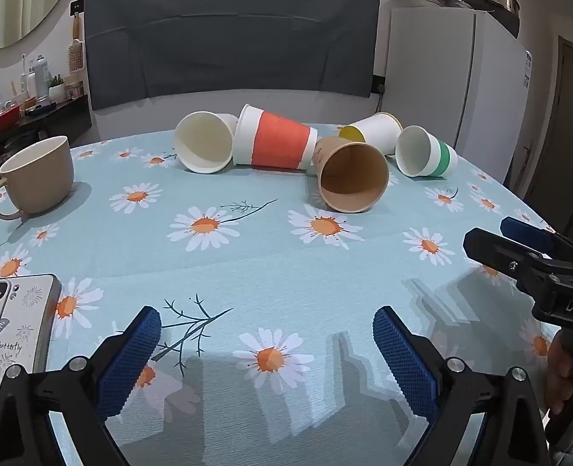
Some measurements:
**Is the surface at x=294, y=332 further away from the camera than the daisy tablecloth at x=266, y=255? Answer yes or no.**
no

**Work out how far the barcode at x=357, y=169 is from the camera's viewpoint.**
I can't find the barcode in this picture.

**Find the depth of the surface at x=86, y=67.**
The depth at the surface at x=86, y=67 is 610 millimeters.

